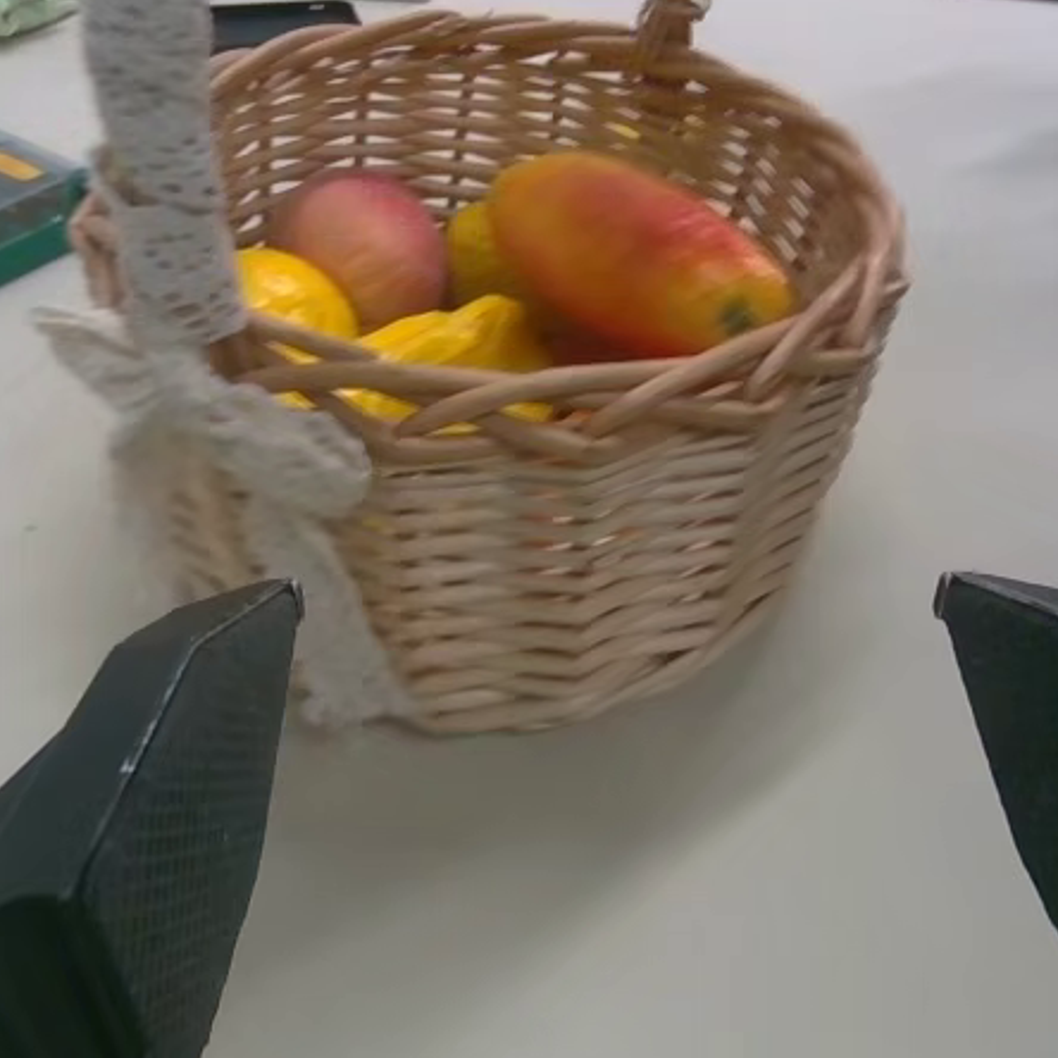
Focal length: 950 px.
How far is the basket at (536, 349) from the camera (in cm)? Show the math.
Actual span ≈ 14.6 cm
Edge pixels: (103, 349), (880, 349)
Span in pixels = 880 - 103 = 777 px
Depth = focal length * actual span / span in pixels = 950 * 14.6 / 777 = 17.9 cm
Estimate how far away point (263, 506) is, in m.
0.174
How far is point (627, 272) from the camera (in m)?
0.237
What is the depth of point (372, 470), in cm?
16.6
